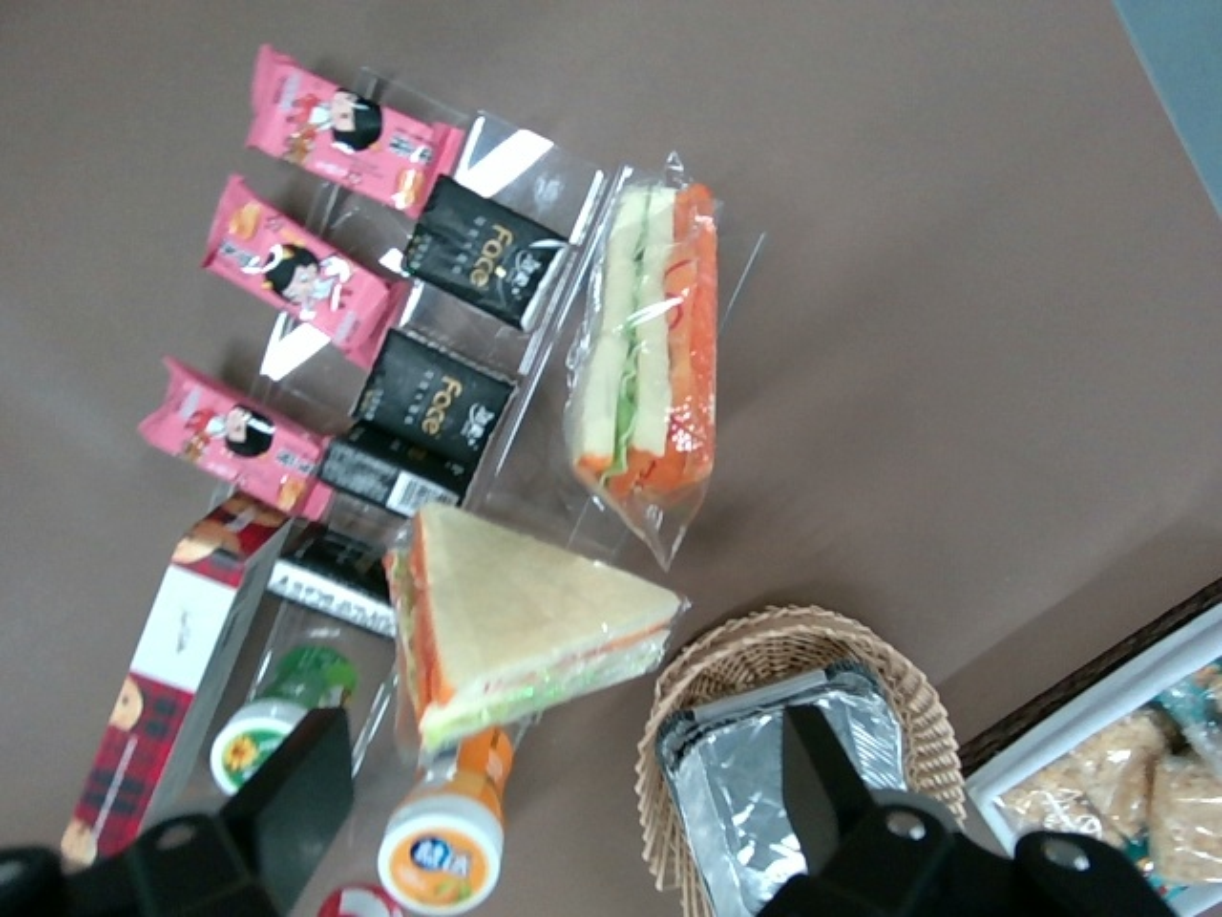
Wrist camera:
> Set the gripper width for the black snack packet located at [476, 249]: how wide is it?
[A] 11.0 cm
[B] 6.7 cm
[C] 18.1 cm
[B] 6.7 cm
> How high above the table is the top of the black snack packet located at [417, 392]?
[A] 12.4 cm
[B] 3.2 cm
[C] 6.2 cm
[A] 12.4 cm
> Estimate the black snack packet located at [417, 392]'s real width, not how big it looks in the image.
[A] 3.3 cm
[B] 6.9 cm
[B] 6.9 cm
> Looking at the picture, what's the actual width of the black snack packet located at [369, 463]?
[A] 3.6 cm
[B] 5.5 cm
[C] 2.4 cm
[A] 3.6 cm
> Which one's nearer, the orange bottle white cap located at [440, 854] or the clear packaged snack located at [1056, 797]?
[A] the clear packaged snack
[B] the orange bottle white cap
[B] the orange bottle white cap
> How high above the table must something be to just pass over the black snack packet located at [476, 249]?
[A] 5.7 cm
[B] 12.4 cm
[B] 12.4 cm
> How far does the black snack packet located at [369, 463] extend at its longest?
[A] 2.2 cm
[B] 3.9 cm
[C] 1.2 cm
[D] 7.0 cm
[D] 7.0 cm
